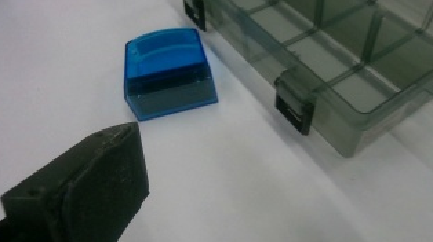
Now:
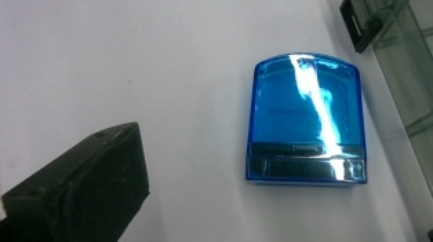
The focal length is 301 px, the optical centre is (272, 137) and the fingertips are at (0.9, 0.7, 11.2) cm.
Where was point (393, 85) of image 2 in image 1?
[235, 44]
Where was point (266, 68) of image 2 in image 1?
[132, 43]
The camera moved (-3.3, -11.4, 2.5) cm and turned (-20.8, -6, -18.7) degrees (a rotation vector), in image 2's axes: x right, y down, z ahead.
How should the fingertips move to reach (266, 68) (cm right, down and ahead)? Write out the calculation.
Match in image 1: (132, 43)
Lens distortion: small
Corrected for the turn = (132, 43) rotated by (20.8, 6, 18.7) degrees = (204, -137)
Disparity in y = -137 - 68 = -205 px
Pixels from centre = -137 - 137 = -274 px
Depth = (focal length * move down - pixels from centre * move ahead) / disparity = (301 * (-11.4) - (-274) * 2.5) / (-205) = (-3431.4 - (-685)) / (-205) = -2746.4 / (-205) = 13.4 cm
Right of the camera = (x - centre x) * depth / focal length = (266 - 272) * 13.4 / 301 = -0.3 cm
Down from the camera = (y - centre y) * depth / focal length = (68 - 137) * 13.4 / 301 = -3.1 cm
From the fingertips = (right, down, depth) - fingertips = (-0.3, -3.1, 13.4) - (0.9, 0.7, 11.2) = (-1.2, -3.8, 2.2) cm
Between the fingers? no
